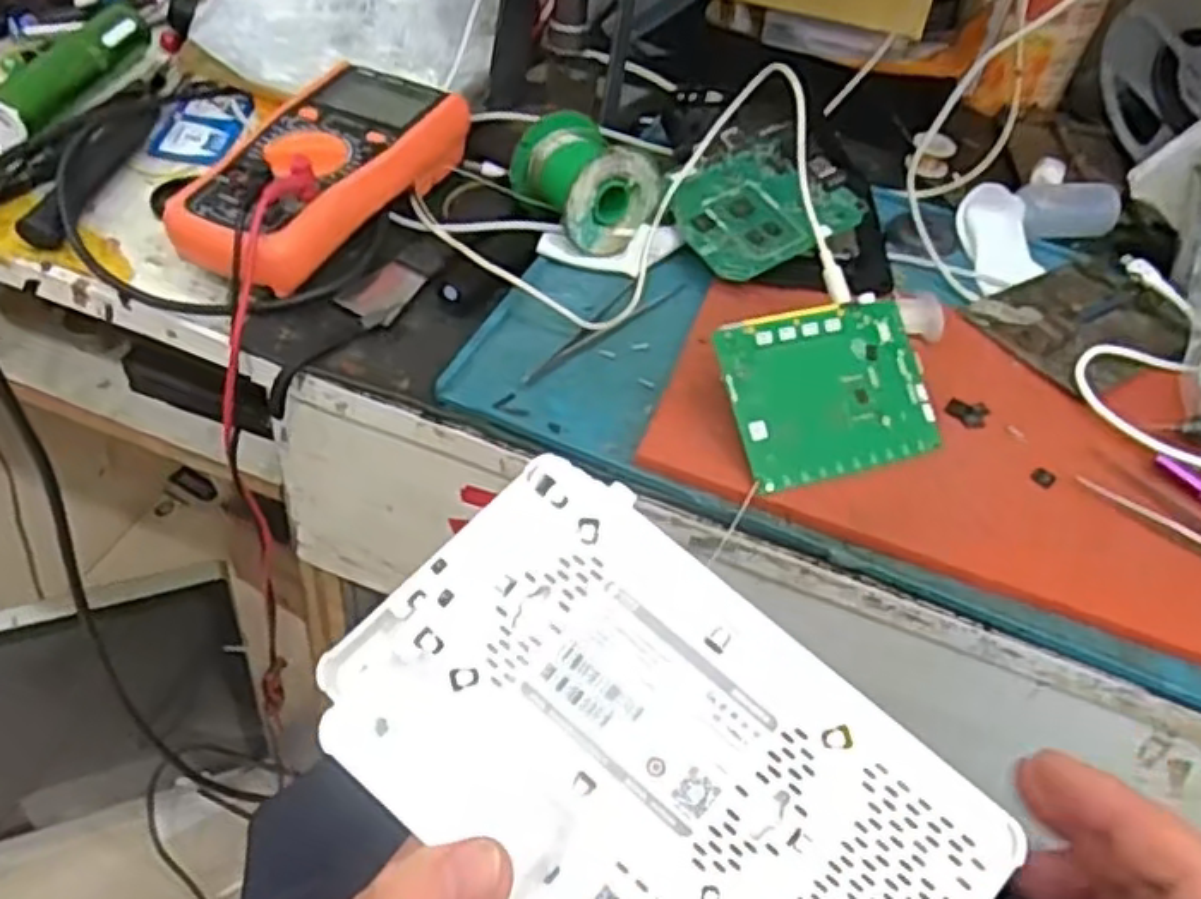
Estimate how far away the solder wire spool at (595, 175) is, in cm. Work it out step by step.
Edge pixels: (526, 128), (643, 225)
Real size: about 8.8 cm
Size in the image = sqrt((643 - 526)^2 + (225 - 128)^2) = 152 px
Focal length: about 990 px
Distance = focal length * real size / size in the image = 990 * 8.8 / 152 = 57.3 cm
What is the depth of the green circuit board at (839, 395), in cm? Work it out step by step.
Edge pixels: (731, 414), (921, 365)
Real size: about 9.6 cm
Size in the image = sqrt((921 - 731)^2 + (414 - 365)^2) = 196 px
Distance = focal length * real size / size in the image = 990 * 9.6 / 196 = 48.5 cm
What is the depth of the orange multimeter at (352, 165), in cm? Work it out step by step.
Edge pixels: (200, 268), (437, 89)
Real size: about 16.7 cm
Size in the image = sqrt((437 - 200)^2 + (268 - 89)^2) = 297 px
Distance = focal length * real size / size in the image = 990 * 16.7 / 297 = 55.7 cm
